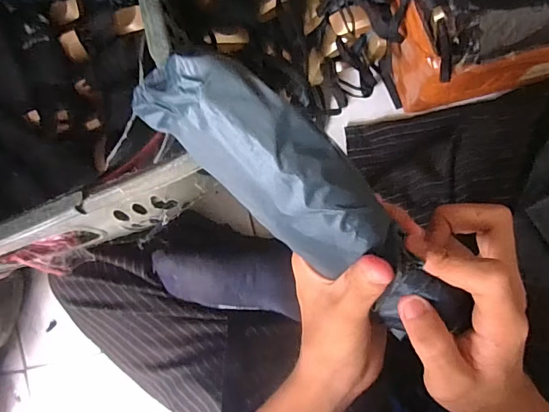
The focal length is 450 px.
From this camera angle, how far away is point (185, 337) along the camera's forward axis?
21.40 inches

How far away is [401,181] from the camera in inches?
20.42

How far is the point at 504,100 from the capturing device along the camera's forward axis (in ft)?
1.703

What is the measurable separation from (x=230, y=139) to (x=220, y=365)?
392mm

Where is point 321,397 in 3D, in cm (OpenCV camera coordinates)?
(2.9, 11.7, 27.5)

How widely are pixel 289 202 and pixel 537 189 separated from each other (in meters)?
0.353

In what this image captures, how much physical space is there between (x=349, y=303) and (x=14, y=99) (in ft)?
1.748

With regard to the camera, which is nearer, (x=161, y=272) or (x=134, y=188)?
(x=134, y=188)

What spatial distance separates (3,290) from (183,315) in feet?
0.896

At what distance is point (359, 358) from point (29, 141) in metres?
0.505

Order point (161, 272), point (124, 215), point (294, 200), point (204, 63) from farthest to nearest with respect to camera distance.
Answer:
point (161, 272) > point (124, 215) > point (294, 200) > point (204, 63)

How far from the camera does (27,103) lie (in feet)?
1.889

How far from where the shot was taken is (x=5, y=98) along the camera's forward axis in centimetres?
56.8

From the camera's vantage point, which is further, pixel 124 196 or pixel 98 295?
pixel 98 295

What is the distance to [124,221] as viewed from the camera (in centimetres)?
36.8

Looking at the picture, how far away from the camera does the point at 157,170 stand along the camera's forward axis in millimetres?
320

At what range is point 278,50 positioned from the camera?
0.509m

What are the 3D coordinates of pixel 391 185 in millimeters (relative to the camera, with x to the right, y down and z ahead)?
(135, -23, 523)

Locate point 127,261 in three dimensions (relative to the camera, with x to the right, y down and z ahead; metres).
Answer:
(-0.176, 0.067, 0.540)

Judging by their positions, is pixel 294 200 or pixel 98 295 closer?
pixel 294 200

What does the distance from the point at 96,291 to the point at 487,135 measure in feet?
1.600

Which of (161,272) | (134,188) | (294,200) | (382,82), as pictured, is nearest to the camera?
(294,200)

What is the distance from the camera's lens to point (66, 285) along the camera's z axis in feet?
1.816
